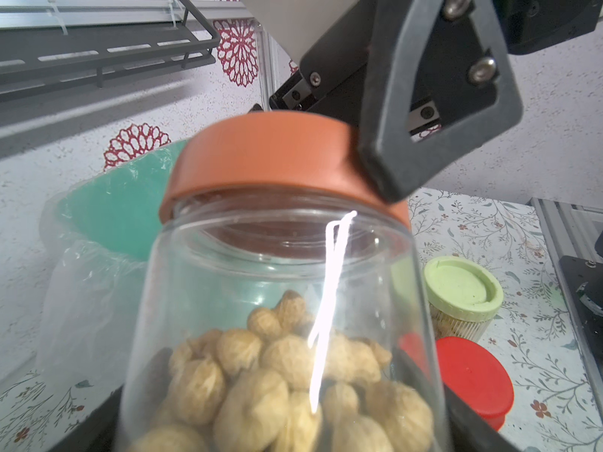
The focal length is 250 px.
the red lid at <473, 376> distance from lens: 23.2 cm
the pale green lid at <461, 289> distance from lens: 30.0 cm
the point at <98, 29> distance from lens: 37.1 cm
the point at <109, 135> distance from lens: 43.3 cm
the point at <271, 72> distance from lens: 76.4 cm
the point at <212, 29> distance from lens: 46.3 cm
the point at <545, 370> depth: 34.9 cm
